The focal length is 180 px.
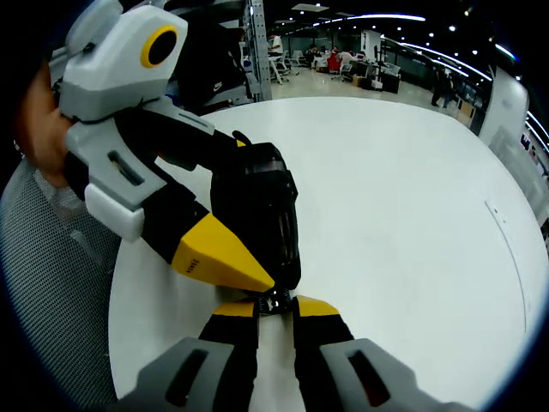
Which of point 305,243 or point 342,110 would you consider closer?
point 305,243

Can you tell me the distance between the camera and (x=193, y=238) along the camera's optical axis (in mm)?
66

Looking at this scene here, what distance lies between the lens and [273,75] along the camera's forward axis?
3.399 meters

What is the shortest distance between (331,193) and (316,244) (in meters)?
0.064

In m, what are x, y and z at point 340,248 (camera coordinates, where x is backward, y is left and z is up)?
(-0.146, -0.054, -0.030)

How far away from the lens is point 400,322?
3.88 inches

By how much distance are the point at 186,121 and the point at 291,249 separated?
11.9cm

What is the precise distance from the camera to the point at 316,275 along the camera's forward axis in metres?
0.133

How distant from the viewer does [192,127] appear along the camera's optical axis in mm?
114

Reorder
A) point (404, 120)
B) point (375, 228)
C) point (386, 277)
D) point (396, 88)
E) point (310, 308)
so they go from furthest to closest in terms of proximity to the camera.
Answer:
1. point (396, 88)
2. point (404, 120)
3. point (375, 228)
4. point (386, 277)
5. point (310, 308)

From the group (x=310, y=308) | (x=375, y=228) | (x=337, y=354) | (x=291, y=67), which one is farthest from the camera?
(x=291, y=67)

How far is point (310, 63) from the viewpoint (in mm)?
4273

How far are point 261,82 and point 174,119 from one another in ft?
2.715

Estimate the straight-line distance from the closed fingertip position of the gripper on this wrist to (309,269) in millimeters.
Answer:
29

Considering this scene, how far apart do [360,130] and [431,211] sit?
0.195m

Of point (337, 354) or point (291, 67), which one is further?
point (291, 67)

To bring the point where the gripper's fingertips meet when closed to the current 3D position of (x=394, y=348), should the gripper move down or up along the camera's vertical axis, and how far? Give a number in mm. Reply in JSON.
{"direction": "down", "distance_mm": 39}

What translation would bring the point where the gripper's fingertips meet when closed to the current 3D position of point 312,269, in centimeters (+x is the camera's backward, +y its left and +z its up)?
(-1.1, -2.3, 1.7)

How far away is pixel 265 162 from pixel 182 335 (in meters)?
0.141

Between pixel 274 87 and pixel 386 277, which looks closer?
pixel 386 277

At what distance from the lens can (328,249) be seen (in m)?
0.147

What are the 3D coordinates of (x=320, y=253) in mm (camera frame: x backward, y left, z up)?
(-145, -35, -33)

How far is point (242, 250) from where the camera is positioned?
7.8cm

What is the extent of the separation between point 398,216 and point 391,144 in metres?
0.164

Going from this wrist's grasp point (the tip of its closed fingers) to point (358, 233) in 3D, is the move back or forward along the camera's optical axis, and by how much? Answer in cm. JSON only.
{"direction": "forward", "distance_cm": 2.8}

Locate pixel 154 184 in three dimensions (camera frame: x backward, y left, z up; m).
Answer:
(-0.067, 0.054, 0.013)

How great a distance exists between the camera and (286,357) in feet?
0.314
